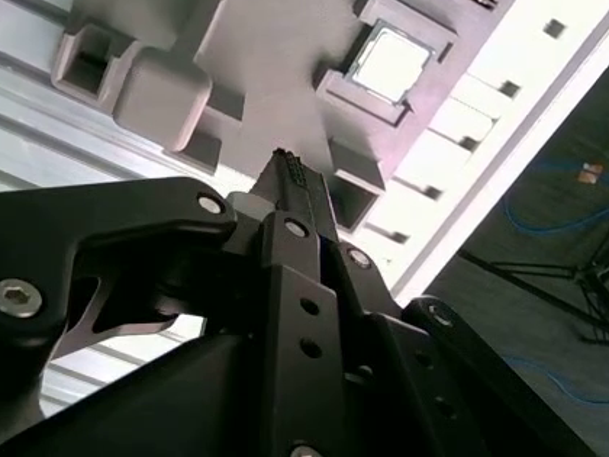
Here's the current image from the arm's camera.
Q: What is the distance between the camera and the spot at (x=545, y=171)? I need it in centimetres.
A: Maybe 136.2 centimetres.
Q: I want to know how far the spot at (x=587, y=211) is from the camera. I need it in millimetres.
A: I'd say 1421 millimetres.
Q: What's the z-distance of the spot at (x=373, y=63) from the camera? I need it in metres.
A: That's 0.324 metres.
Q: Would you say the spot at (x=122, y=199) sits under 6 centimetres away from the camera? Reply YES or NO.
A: NO
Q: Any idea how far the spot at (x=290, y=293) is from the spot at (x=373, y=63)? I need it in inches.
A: It's about 9.9 inches.
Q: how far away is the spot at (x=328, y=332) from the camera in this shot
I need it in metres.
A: Its depth is about 0.094 metres.
